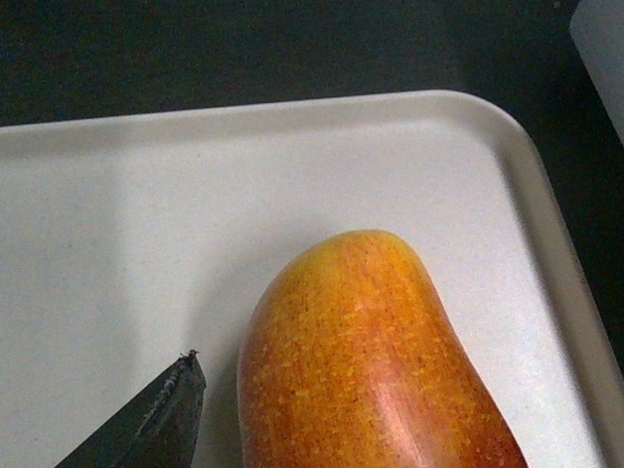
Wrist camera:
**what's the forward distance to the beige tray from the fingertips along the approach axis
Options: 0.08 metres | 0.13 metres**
0.08 metres

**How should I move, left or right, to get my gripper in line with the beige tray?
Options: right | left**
left

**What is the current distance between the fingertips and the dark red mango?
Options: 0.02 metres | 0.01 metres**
0.01 metres

